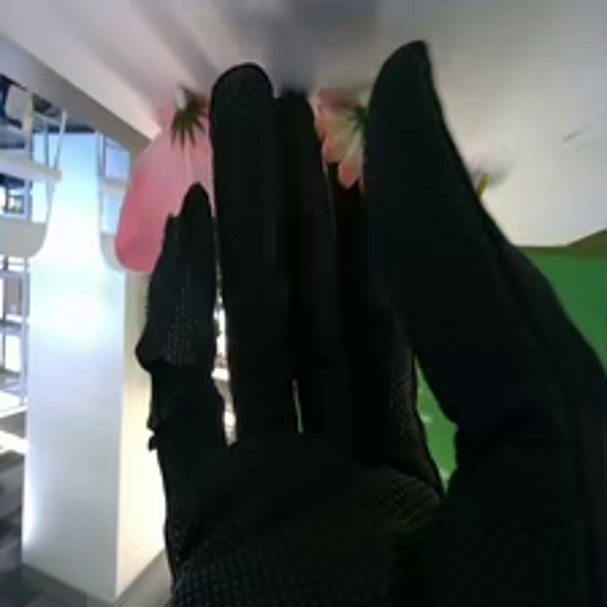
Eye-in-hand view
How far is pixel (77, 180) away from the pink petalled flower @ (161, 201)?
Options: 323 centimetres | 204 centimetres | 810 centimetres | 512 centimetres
323 centimetres
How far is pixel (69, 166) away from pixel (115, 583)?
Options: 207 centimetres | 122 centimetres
207 centimetres
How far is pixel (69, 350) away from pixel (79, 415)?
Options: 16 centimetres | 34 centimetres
34 centimetres
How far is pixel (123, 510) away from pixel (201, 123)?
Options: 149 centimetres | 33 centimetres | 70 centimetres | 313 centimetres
313 centimetres
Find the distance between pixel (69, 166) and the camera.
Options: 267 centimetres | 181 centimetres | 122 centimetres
267 centimetres
